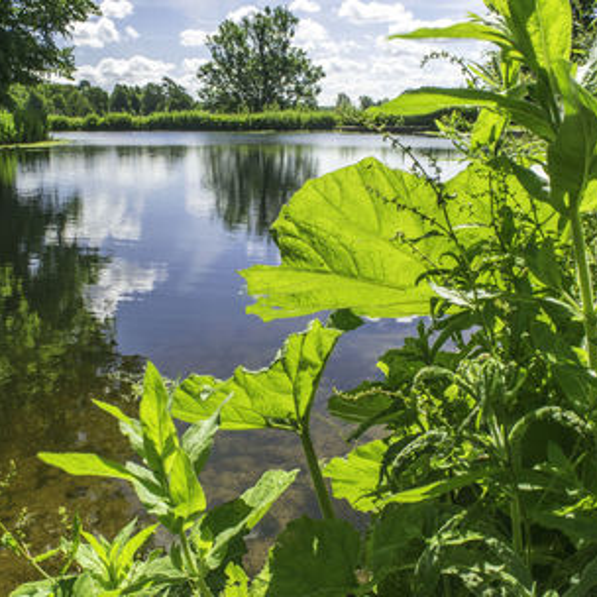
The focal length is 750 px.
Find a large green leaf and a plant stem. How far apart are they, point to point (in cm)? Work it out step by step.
Large green leaf: pixel (379, 238), depth: about 96.6 cm
Plant stem: pixel (586, 289), depth: about 88.3 cm
Gap in the image plane: about 24.1 cm
Depth gap = 96.6 - 88.3 = 8.3 cm
Straight-line distance = sqrt(gap in the image plane^2 + depth gap^2) = sqrt(24.1^2 + 8.3^2) = 25.5 cm
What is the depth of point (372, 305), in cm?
97.5
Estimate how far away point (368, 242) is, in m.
0.965
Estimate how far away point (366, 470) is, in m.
0.988
